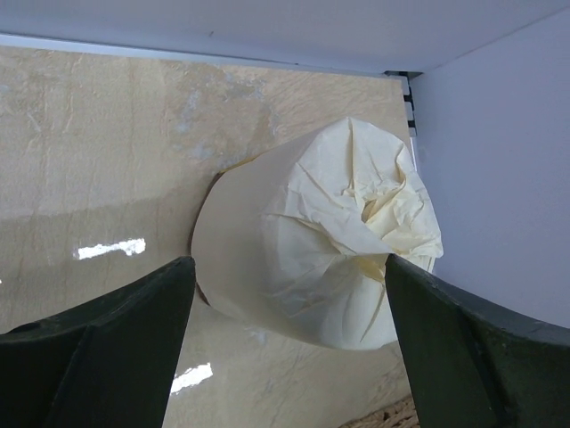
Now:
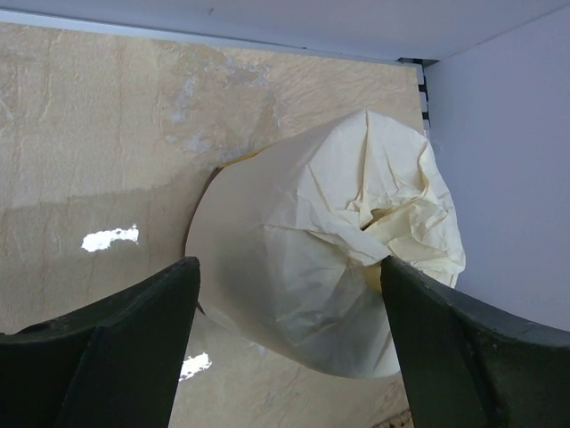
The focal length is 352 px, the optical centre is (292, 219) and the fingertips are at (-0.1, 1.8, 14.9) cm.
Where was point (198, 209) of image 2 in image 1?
[201, 211]
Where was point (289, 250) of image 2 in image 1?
[281, 233]
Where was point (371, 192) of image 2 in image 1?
[361, 181]
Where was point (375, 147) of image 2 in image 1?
[360, 145]
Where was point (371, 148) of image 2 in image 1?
[357, 146]
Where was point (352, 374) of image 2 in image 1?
[340, 345]
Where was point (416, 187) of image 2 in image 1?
[395, 180]
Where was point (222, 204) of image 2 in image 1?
[225, 203]
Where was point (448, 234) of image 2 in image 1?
[428, 221]
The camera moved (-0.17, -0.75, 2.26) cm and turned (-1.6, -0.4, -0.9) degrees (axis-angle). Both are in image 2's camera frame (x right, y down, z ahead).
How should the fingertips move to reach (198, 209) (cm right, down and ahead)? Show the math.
Same point in image 1: (201, 211)
Lens distortion: small, but there's too little parallax to triangulate reliably
Estimated depth ≈ 19.5 cm
Right of the camera = (x − centre x) × depth ÷ focal length = (198 − 292) × 19.5 ÷ 352 = -5.2 cm
Down from the camera = (y − centre y) × depth ÷ focal length = (209 − 219) × 19.5 ÷ 352 = -0.6 cm
Offset = (right, down, depth) − fingertips = (-5.2, -0.6, 19.5) − (-0.1, 1.8, 14.9) = (-5.1, -2.4, 4.6) cm
Is that point where the fingertips would close? no
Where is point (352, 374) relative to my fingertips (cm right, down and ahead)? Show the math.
Same point in image 1: (340, 345)
Lens distortion: small
Corrected for the turn = (340, 345) rotated by (1.6, 0.4, 0.9) degrees = (340, 335)
Disparity in y = 335 − 374 = -39 px
Pixels from centre = 335 − 219 = 116 px
Depth = (focal length × move down − pixels from centre × move ahead) ÷ disparity = (352 × (-0.75) − 116 × 2.26) ÷ (-39) = (-264 − 262.16) ÷ (-39) = -526.16 ÷ (-39) = 13.5 cm
Right of the camera = (x − centre x) × depth ÷ focal length = (352 − 292) × 13.5 ÷ 352 = 2.3 cm
Down from the camera = (y − centre y) × depth ÷ focal length = (374 − 219) × 13.5 ÷ 352 = 5.9 cm
Offset = (right, down, depth) − fingertips = (2.3, 5.9, 13.5) − (-0.1, 1.8, 14.9) = (2.4, 4.1, -1.4) cm
Is that point where the fingertips would close? maybe
